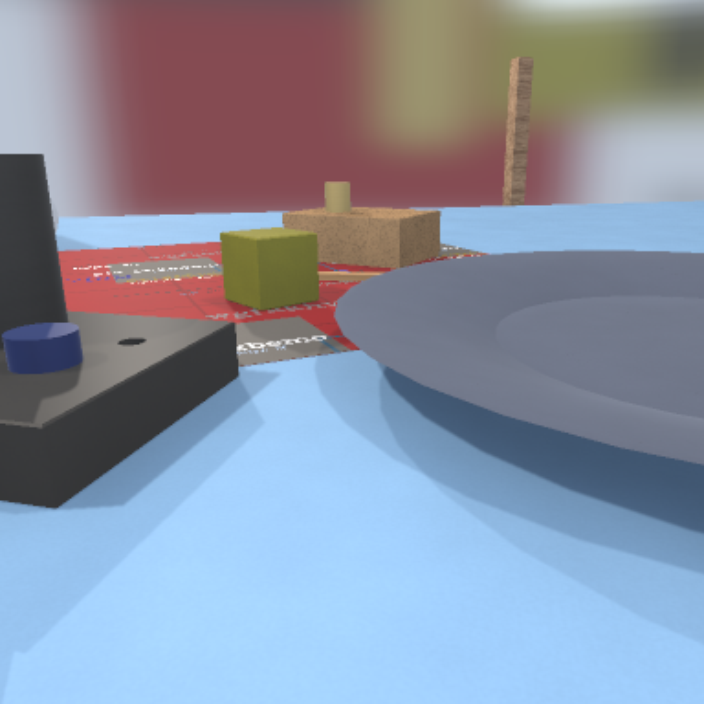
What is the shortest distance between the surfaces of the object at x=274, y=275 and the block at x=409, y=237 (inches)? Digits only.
3
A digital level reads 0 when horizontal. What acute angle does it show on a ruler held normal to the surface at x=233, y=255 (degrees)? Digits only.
0
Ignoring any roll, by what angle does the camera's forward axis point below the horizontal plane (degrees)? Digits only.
17
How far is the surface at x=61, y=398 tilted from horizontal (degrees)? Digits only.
0
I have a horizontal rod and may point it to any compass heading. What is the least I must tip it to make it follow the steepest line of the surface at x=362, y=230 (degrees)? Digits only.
90
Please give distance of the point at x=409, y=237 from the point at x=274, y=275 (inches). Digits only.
5
